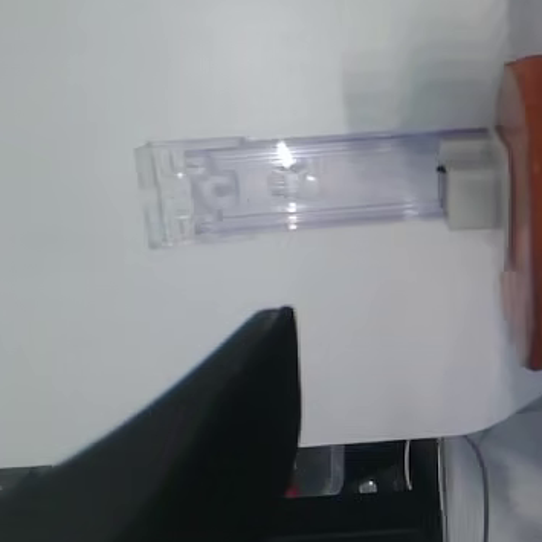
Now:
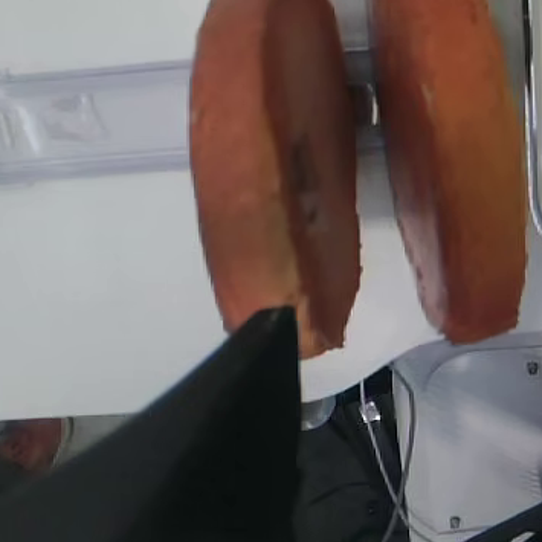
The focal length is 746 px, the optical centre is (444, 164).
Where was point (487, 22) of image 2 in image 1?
out of view
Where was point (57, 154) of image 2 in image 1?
[277, 210]
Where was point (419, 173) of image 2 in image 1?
out of view
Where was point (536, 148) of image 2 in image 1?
out of view
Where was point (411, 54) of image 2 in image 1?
out of view
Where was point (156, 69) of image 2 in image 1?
[374, 137]
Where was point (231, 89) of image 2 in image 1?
out of view
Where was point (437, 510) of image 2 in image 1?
out of view
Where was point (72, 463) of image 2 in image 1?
on the gripper
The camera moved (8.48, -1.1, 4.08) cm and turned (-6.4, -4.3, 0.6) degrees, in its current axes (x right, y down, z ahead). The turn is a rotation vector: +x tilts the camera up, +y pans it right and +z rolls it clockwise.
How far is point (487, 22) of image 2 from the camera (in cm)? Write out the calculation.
In image 1: out of view, so can't triangulate
Depth ≈ 14.9 cm
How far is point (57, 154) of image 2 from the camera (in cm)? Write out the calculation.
In image 1: (277, 210)
Lens distortion: small
Corrected for the turn = (277, 210) rotated by (6.4, 4.3, -0.6) degrees = (335, 128)
Parallax in x = 335 - 57 = 278 px
Pixels from centre = 335 - 444 = -109 px
Depth = (focal length × move right - pixels from centre × move ahead) / parallax = (746 × 8.48 - (-109) × 4.08) / 278 = (6326.08 - (-444.72)) / 278 = 6770.8 / 278 = 24.4 cm
